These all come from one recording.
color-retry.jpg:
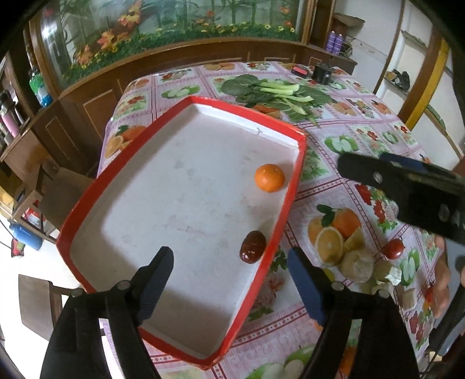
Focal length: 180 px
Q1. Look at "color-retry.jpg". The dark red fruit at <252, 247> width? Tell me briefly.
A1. Somewhere near 2.1 cm.

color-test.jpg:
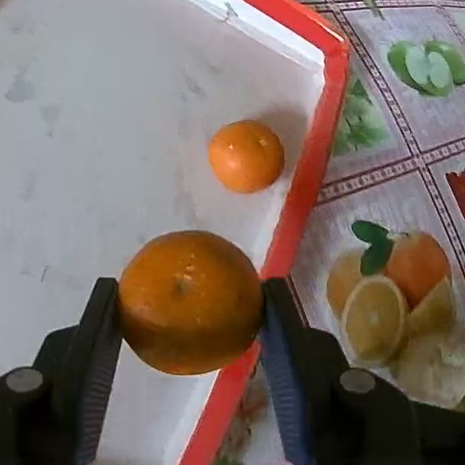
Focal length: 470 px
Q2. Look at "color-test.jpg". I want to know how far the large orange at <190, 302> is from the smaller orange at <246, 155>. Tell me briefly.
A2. 10.8 cm

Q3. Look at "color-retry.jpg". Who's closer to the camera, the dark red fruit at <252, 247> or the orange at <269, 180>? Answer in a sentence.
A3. The nearer one is the dark red fruit.

